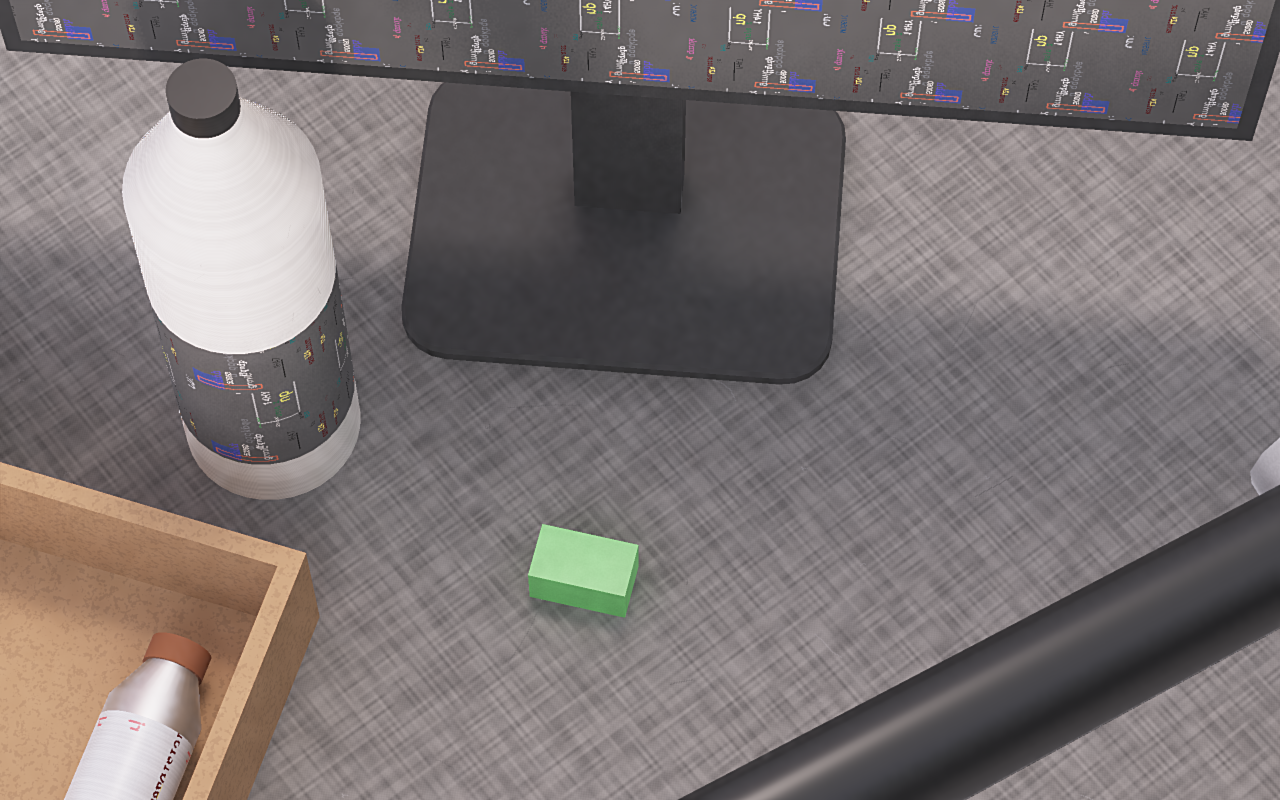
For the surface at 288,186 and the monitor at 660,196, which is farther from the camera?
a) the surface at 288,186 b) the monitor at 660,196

b

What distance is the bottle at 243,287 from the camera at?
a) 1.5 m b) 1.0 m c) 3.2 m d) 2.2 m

a

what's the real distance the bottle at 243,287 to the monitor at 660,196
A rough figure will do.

0.3 m.

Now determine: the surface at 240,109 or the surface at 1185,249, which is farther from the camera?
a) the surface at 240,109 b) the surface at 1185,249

b

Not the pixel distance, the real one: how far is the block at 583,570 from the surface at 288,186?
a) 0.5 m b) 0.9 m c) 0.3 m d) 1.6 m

c

